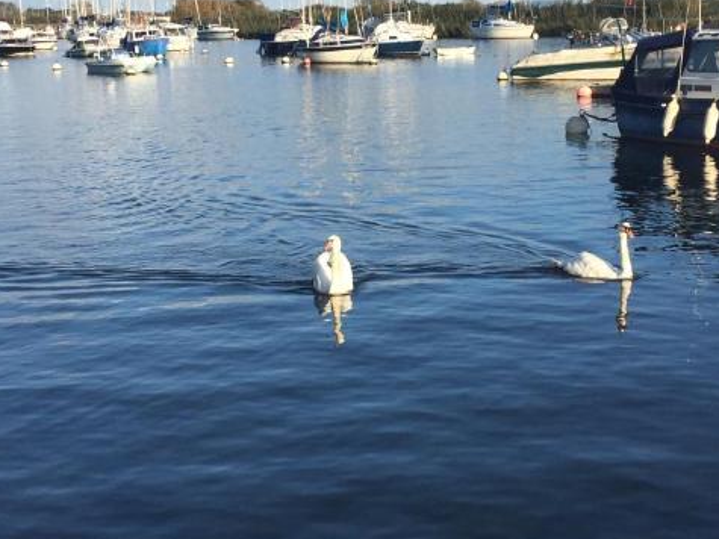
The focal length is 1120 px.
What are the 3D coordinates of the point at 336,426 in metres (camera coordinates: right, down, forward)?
(-0.24, 1.66, 12.01)

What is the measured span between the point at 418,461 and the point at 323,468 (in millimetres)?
931

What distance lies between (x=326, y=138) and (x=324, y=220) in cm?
1904

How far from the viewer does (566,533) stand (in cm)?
925

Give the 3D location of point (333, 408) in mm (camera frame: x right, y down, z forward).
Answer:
(-288, 1546, 12613)

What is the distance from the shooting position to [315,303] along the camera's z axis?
1746 centimetres

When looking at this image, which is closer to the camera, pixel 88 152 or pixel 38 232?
pixel 38 232

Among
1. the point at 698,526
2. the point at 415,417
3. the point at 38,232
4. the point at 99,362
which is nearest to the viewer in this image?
the point at 698,526

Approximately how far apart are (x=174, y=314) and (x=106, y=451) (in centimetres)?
565

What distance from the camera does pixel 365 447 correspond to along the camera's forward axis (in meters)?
11.4

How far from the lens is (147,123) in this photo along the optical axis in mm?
51773

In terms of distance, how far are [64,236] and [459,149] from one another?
19143 millimetres

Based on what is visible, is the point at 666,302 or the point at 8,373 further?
the point at 666,302

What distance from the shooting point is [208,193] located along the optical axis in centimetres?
2897

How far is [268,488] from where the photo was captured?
33.9 ft

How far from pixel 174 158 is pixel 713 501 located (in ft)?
97.4

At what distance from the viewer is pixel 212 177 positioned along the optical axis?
32015 millimetres

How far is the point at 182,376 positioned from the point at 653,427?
5.68 metres

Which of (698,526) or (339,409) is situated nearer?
(698,526)

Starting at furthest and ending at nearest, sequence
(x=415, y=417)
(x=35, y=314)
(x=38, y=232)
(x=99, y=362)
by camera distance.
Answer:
(x=38, y=232)
(x=35, y=314)
(x=99, y=362)
(x=415, y=417)

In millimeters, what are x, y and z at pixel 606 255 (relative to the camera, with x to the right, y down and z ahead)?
(4653, -275, 21122)

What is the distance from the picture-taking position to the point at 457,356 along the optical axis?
1440 cm

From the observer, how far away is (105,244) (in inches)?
874
